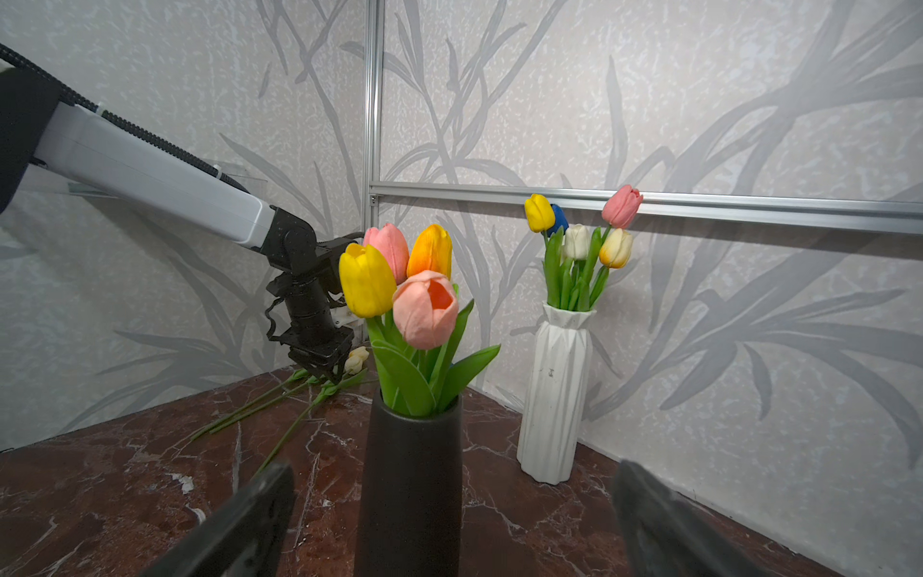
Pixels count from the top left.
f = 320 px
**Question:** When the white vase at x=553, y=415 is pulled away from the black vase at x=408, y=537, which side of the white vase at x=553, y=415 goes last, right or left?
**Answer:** left

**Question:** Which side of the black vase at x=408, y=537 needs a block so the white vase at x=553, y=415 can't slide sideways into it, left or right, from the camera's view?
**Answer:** right

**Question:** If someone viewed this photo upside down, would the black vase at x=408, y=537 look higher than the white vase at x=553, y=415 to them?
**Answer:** yes

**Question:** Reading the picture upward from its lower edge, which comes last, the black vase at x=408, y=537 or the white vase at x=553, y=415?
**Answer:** the white vase

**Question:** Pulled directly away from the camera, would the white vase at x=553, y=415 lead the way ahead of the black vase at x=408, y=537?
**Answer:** yes

